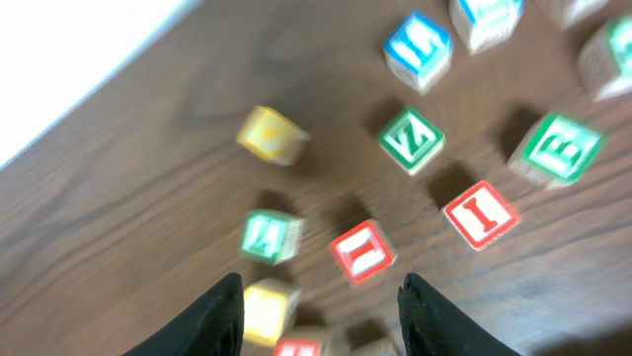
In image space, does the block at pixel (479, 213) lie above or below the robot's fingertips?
Above
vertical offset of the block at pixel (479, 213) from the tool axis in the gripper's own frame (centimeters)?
2.5 cm down
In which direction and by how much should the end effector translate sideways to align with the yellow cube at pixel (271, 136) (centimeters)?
3.3 cm to the left
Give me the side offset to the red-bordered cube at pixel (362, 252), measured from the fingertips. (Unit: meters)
0.028 m to the right
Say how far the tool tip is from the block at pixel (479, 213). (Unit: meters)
Approximately 0.127 m
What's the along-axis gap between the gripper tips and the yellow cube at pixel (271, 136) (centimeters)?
Approximately 14.5 cm
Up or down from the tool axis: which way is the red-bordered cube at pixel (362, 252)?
Down
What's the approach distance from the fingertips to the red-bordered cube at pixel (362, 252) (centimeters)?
Approximately 8.7 cm
